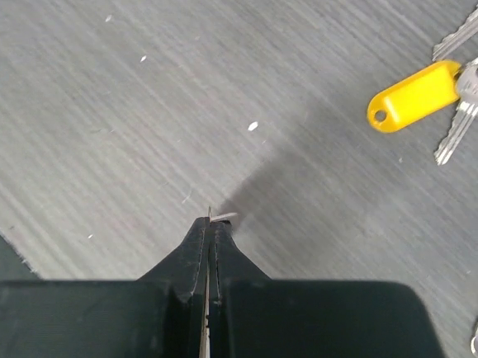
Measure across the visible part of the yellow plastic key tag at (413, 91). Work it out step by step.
Physical span ≈ 2.1 cm
Endpoints: (406, 78), (426, 115)
Apparent span = sqrt((426 - 406)^2 + (115 - 78)^2) = 42 px
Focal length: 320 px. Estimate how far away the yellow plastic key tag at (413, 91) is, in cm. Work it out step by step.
Depth = focal length * physical span / apparent span = 320 * 2.1 / 42 = 16.0 cm
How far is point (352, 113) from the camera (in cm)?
17.4
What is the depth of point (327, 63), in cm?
17.4
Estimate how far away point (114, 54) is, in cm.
20.2
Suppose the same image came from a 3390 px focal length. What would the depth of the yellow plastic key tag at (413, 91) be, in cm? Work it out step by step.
Depth = focal length * physical span / apparent span = 3390 * 2.1 / 42 = 169.5 cm
